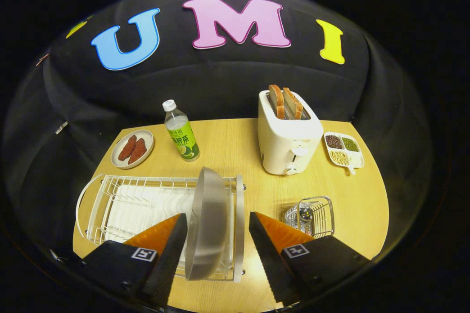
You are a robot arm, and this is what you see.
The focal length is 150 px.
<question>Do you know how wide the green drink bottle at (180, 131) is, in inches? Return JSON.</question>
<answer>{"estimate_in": 2.3}</answer>
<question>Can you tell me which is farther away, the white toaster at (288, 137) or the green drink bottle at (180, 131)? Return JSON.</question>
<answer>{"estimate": "green drink bottle"}</answer>
